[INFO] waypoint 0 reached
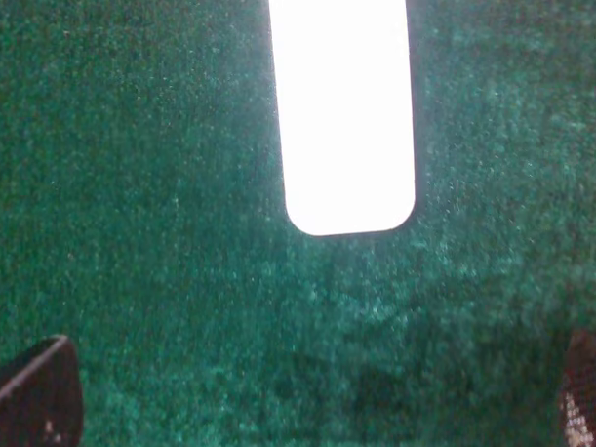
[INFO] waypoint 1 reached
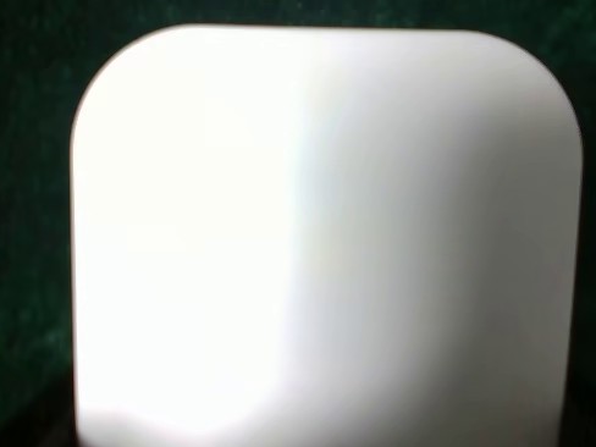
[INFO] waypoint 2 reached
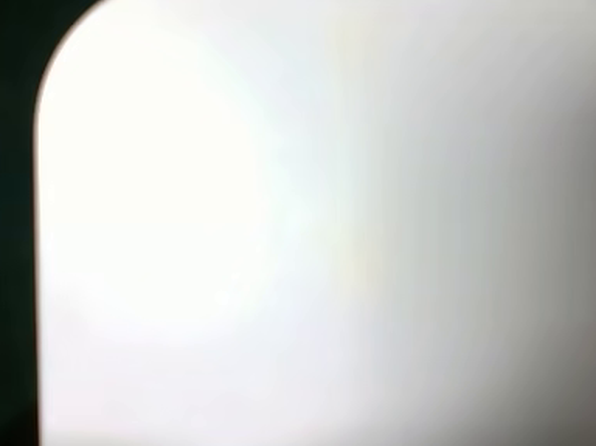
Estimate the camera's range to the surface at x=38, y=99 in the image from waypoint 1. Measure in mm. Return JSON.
{"result_mm": 128}
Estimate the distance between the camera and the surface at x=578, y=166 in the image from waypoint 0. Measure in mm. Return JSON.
{"result_mm": 312}
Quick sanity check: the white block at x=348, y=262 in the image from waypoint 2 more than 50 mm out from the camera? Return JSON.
{"result": true}
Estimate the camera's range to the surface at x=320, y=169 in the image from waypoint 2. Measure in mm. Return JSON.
{"result_mm": 83}
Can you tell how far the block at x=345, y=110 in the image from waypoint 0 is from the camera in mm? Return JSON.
{"result_mm": 298}
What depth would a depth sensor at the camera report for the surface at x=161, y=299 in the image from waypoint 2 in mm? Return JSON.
{"result_mm": 84}
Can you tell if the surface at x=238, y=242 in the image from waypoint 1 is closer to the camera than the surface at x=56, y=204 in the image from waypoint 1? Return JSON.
{"result": true}
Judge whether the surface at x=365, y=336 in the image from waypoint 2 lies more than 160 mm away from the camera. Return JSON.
{"result": false}
